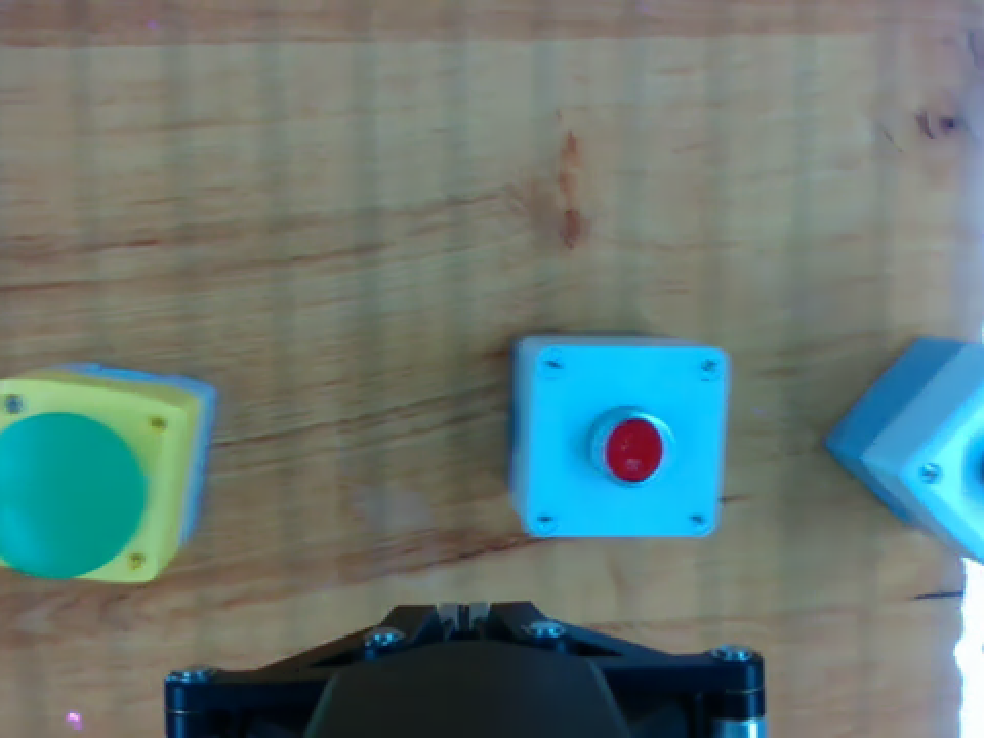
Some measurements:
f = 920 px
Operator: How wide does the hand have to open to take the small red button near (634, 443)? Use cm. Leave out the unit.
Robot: 2.2
